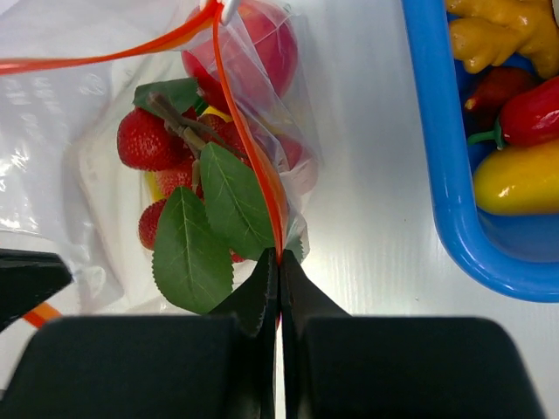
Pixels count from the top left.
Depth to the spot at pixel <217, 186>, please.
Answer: 15.8 centimeters
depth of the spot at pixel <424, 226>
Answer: 27.8 centimeters
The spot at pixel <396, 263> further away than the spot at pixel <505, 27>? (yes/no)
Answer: yes
